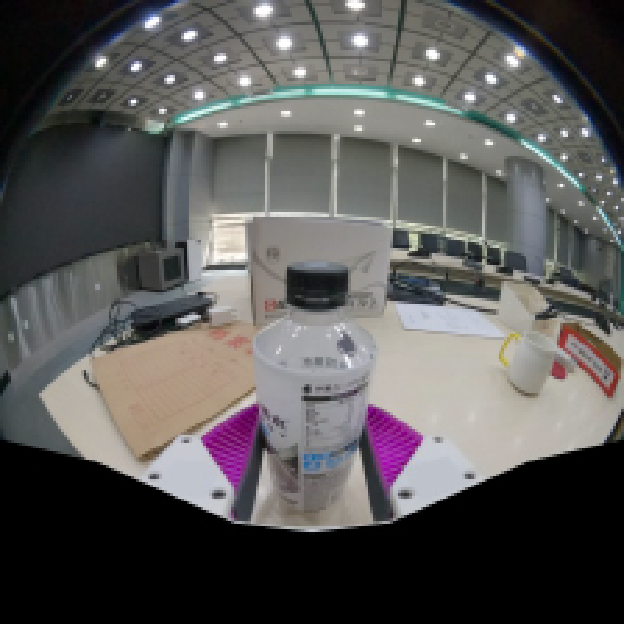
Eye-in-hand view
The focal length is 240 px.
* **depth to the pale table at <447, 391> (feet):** 1.0
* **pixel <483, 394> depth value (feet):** 1.0
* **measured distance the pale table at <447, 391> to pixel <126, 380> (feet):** 1.6
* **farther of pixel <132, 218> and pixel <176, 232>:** pixel <176, 232>
